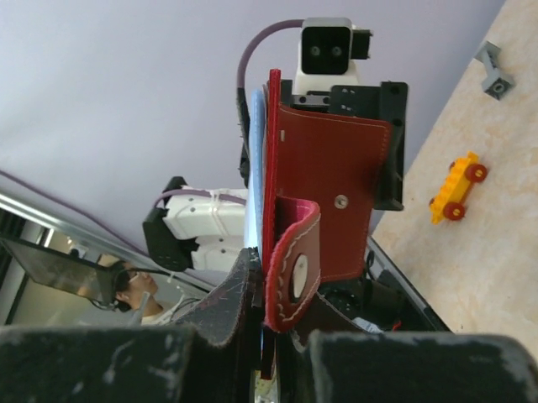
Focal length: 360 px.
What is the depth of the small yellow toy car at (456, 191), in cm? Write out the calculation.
True span ≈ 11.7 cm
Endpoints: (438, 223), (477, 155)
Span in pixels = √((477 − 438)² + (223 − 155)²) = 78 px
Distance from the camera = focal length × true span / span in pixels = 360 × 11.7 / 78 = 54.0 cm
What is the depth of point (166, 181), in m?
0.824
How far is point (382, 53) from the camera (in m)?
0.771
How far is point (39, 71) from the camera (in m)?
0.760
